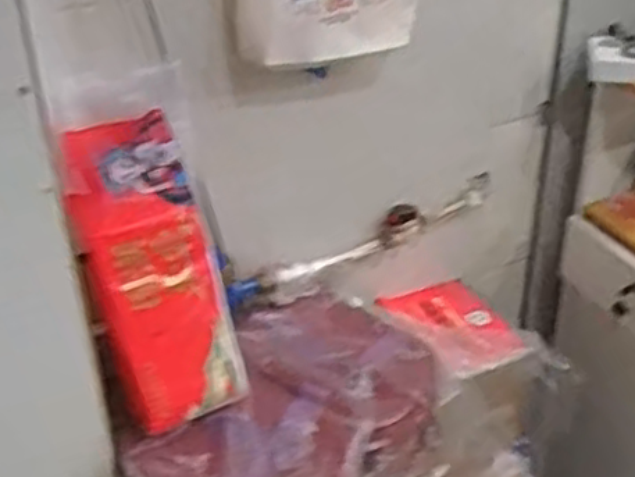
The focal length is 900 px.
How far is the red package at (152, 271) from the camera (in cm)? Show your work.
Opposite edges: (101, 123), (201, 417)
Real size ≈ 37.0 cm
Size in pixels = √((201 − 101)² + (417 − 123)²) = 311 px
Depth = focal length × real size / size in pixels = 900 × 37.0 / 311 = 107.1 cm
